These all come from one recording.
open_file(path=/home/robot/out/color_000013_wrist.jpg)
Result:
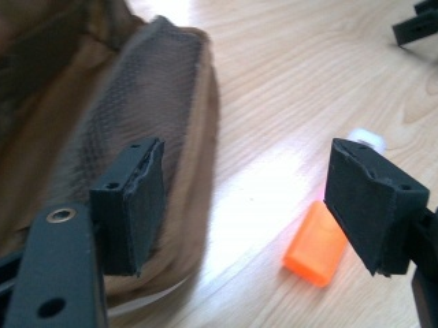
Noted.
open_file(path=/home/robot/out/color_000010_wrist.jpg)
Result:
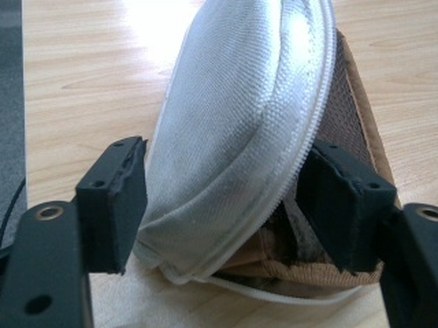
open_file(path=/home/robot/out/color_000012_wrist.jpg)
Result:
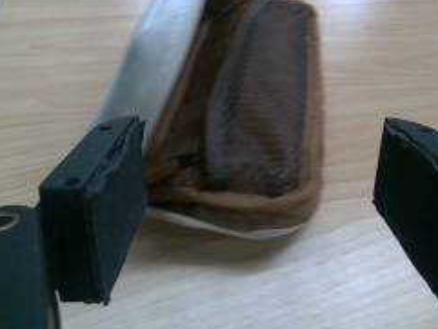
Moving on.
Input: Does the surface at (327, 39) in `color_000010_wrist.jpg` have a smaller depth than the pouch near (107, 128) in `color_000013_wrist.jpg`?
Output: Yep.
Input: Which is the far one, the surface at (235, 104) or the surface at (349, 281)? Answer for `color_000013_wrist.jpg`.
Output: The surface at (235, 104).
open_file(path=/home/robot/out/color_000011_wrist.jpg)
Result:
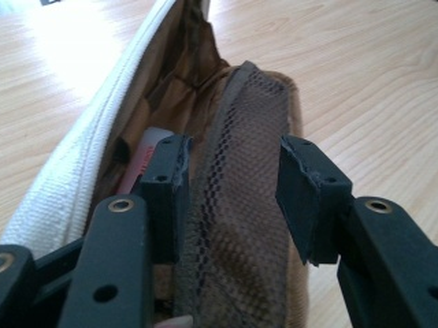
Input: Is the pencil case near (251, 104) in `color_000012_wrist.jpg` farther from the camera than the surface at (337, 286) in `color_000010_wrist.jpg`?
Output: Yep.
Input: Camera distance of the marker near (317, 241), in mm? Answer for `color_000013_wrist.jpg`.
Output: 151 mm.
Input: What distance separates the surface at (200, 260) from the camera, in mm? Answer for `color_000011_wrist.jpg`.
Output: 135 mm.
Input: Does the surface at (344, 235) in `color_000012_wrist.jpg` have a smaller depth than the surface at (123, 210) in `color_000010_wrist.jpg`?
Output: Nope.
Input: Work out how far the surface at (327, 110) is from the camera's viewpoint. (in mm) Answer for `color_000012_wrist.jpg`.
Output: 286 mm.
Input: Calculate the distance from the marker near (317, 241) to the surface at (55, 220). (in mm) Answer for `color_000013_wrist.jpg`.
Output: 122 mm.
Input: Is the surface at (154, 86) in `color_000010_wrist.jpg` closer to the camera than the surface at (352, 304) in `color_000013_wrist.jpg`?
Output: Nope.
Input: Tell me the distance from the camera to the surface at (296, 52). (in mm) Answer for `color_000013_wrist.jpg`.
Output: 302 mm.
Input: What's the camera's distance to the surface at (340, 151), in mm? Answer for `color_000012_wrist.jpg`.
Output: 259 mm.
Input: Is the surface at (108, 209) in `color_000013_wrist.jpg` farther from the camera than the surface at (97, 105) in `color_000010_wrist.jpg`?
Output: Nope.
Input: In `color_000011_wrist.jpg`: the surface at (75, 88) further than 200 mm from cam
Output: Yep.
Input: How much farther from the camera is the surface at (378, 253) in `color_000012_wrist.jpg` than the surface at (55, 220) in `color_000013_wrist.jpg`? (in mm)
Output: 140 mm.
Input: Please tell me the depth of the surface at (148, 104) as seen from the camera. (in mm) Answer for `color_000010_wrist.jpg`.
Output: 221 mm.
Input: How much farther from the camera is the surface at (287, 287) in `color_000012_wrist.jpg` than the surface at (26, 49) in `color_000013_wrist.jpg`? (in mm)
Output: 35 mm.
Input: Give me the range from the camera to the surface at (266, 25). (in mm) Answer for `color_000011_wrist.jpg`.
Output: 377 mm.
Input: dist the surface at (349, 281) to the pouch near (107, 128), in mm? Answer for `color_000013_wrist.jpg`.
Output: 148 mm.
